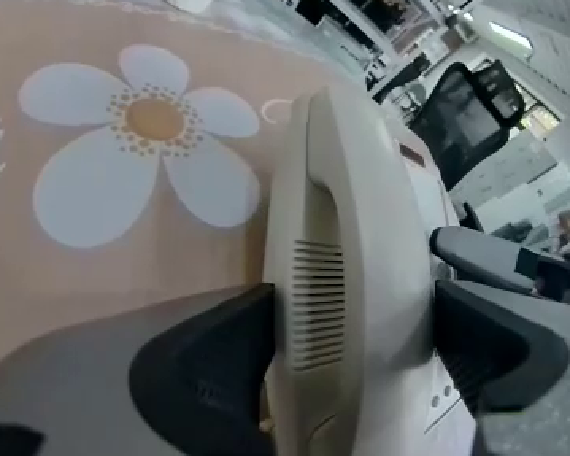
Estimate the camera's range to point (x=400, y=286). No need to be exact. -> Approximately 80 millimetres
Where along the depth axis is point (x=454, y=53), counting from the camera? No need to be exact. -> Approximately 3230 millimetres
How much greater is the camera distance to point (x=477, y=186) than to point (x=535, y=13)? No need to be exact. -> Approximately 1841 millimetres
What's the depth of point (x=227, y=134) in this frame? No need to be exact. -> Approximately 183 millimetres
